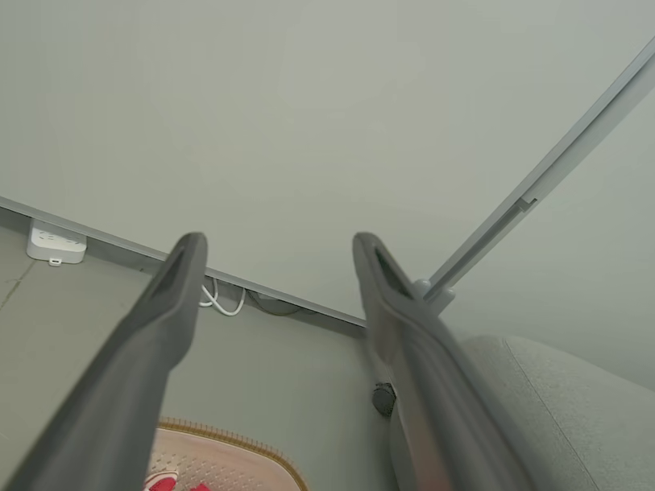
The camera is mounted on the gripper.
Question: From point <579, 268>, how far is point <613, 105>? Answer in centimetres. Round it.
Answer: Around 40cm

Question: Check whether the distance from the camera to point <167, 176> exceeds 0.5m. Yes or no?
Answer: Yes

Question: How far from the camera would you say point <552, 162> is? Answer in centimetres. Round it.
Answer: Around 77cm

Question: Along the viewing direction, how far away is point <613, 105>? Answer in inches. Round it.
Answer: Around 28in

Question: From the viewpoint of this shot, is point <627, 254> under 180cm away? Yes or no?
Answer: Yes

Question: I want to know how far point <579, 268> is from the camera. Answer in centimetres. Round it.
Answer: Around 96cm

